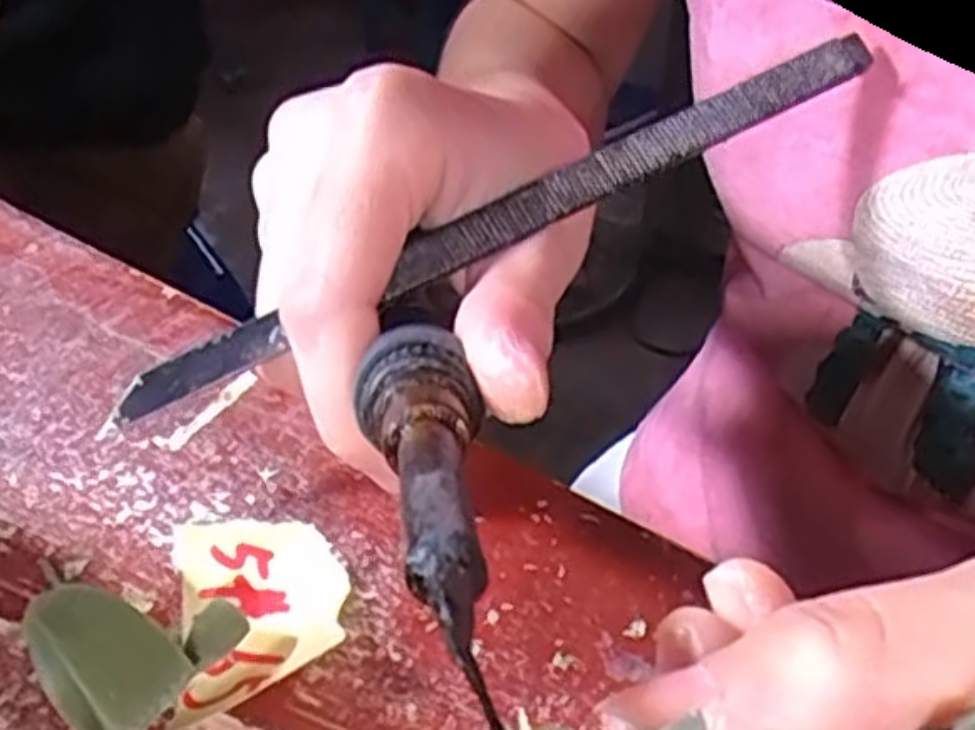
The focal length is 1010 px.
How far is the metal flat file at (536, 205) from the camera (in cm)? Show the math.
Edges: (114, 413), (866, 44)
True size ≈ 16.3 cm
Apparent size = √((866 − 114)² + (413 − 44)²) = 838 px
Distance from the camera = focal length × true size ÷ apparent size = 1010 × 16.3 ÷ 838 = 19.6 cm
